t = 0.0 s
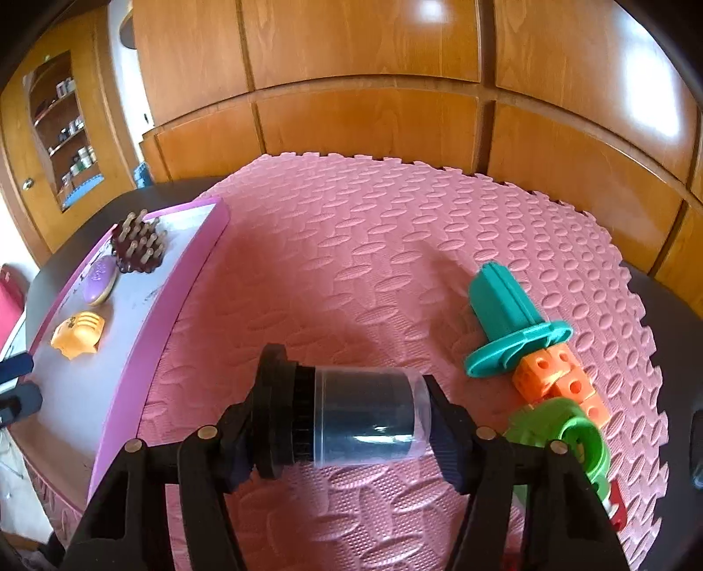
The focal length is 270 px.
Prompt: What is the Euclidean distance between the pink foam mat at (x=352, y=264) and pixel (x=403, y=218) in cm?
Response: approx. 8.2 cm

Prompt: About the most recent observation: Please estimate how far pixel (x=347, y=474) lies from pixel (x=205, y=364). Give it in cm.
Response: approx. 10.8 cm

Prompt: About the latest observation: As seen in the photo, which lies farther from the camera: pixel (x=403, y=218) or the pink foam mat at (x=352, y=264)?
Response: pixel (x=403, y=218)

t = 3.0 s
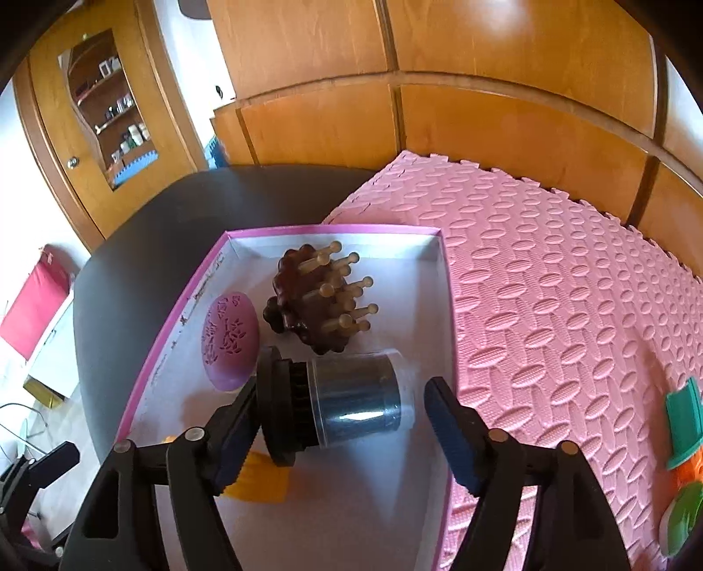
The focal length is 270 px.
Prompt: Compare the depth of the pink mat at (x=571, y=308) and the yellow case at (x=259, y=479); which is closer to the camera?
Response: the yellow case

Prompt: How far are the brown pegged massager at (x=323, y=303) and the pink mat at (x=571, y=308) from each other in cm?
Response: approx. 18.9 cm

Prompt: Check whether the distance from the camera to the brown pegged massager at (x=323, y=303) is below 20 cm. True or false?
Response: true

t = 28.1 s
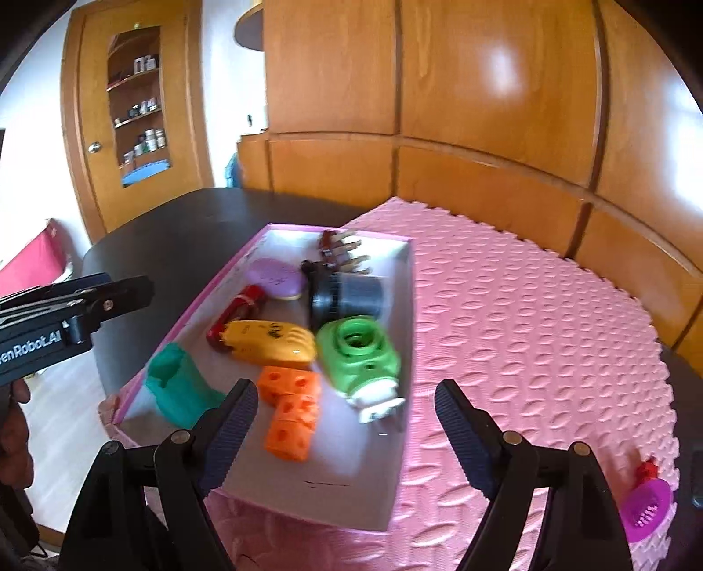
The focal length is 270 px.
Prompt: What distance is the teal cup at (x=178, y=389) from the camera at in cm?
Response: approx. 13.0 cm

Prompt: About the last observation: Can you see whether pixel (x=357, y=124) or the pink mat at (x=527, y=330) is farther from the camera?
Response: pixel (x=357, y=124)

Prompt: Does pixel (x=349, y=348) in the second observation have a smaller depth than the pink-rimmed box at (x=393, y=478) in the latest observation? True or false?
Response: false

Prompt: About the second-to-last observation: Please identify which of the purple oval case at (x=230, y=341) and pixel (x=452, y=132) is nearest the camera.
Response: the purple oval case at (x=230, y=341)

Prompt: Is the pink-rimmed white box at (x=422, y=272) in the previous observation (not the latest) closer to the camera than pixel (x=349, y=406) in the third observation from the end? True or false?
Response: false

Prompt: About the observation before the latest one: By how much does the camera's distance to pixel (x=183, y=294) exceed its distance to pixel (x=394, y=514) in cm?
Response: approx. 7.7 cm

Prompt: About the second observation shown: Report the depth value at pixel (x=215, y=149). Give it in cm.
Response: approx. 66.3 cm

